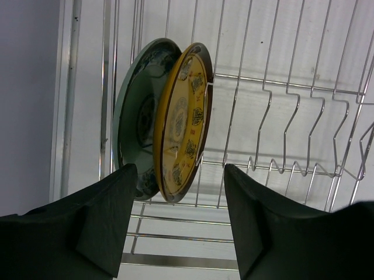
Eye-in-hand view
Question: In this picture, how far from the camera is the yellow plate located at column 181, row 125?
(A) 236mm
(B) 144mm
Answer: (A)

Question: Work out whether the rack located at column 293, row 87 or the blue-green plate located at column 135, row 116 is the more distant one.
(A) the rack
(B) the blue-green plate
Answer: (A)

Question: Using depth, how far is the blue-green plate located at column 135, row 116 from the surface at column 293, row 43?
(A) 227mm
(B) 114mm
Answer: (A)

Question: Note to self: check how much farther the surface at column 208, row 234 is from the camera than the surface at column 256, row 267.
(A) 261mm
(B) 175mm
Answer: (A)

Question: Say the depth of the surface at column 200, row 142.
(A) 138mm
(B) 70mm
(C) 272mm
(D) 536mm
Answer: (C)

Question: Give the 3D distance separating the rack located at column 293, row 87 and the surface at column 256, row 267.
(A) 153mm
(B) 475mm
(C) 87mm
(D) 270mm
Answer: (D)

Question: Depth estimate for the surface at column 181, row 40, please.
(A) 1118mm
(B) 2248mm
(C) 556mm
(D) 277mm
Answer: (D)

